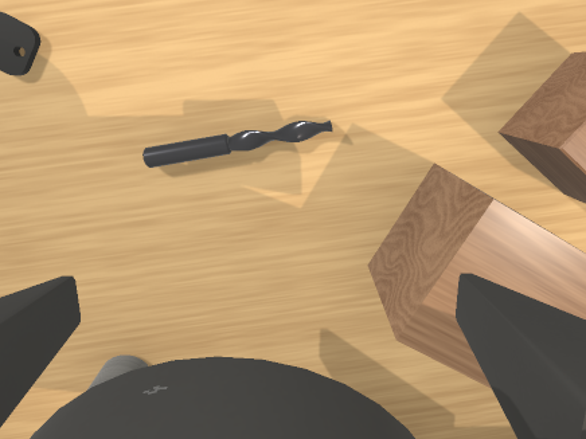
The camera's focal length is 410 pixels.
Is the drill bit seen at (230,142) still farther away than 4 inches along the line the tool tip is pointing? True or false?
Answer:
false
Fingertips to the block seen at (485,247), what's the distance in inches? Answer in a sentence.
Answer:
Measured from the fingertips, the block seen at (485,247) is 2.6 inches away.
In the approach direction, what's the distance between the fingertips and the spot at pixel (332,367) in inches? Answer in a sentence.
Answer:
In the pointing direction, the distance still to close between the jaws and the spot at pixel (332,367) is 2.4 inches.
